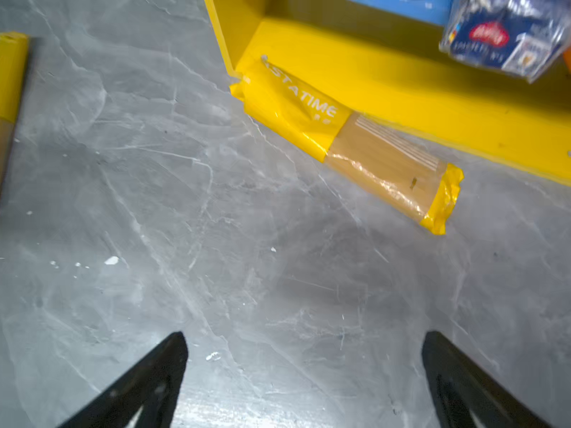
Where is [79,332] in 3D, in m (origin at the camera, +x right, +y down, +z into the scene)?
(-0.205, 0.111, 0.261)

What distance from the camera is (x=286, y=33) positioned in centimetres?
35.5

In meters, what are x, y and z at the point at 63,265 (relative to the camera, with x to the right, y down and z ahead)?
(-0.239, 0.051, 0.282)

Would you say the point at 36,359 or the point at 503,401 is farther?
the point at 36,359

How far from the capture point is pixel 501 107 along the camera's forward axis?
30.0 cm

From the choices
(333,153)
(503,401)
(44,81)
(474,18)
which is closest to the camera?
(503,401)

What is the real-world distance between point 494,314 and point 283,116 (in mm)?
308

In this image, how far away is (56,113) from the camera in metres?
0.343

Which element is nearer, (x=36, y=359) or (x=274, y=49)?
(x=36, y=359)

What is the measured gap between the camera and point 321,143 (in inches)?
10.78

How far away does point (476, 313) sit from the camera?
0.242m

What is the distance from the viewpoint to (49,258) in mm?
285

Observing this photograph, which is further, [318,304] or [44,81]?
[44,81]

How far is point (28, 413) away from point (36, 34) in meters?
0.473

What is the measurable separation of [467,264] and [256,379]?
25.3 centimetres

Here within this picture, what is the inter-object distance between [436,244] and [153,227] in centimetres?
32.6

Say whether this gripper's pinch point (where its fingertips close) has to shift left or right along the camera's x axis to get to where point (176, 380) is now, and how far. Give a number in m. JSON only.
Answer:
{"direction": "left", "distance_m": 0.047}

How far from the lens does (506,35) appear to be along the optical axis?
0.136 metres

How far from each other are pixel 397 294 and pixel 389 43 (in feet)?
1.099

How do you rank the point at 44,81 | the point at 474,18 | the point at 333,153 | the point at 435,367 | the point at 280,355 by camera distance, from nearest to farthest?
the point at 435,367, the point at 474,18, the point at 280,355, the point at 333,153, the point at 44,81

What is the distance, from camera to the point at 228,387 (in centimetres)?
23.8

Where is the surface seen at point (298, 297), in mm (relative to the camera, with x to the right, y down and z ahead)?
(15, 83, 258)

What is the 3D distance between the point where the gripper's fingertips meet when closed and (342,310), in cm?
17.2

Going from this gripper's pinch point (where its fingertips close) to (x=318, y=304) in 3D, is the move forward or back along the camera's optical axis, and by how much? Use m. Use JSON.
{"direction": "forward", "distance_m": 0.159}

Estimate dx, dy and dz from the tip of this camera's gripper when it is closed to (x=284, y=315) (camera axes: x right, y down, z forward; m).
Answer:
(-0.006, 0.051, 0.158)

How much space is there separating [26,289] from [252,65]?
0.335m

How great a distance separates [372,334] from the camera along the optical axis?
0.243 m
